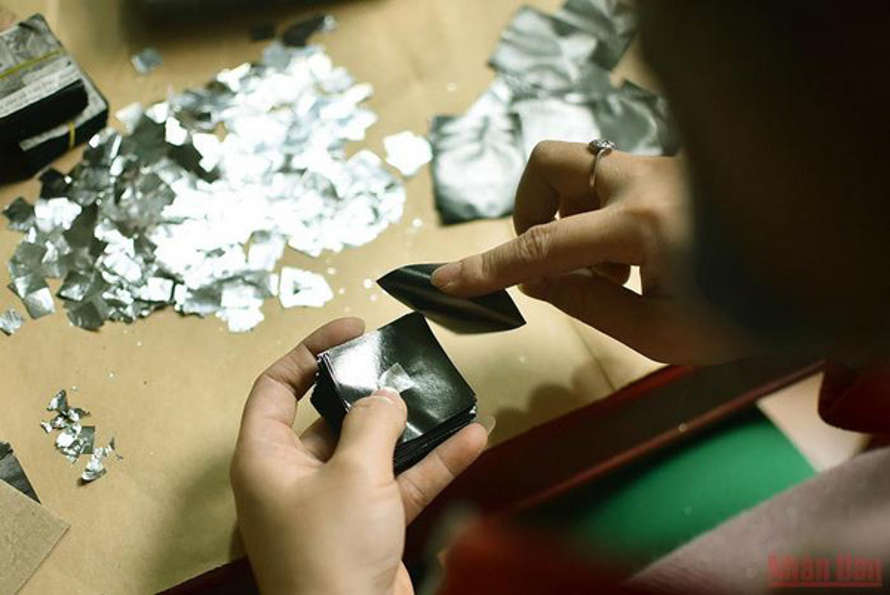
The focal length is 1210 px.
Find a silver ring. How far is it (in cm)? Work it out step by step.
Location: (598, 153)
Edge pixels: (591, 193), (602, 138)
Size in pixels = √((602 − 591)² + (193 − 138)²) = 56 px
Actual size ≈ 1.8 cm
Depth = focal length × actual size / size in pixels = 1210 × 1.8 / 56 = 38.9 cm
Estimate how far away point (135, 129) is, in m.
0.440
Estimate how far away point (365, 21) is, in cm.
47.7
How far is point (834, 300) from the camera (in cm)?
26.2
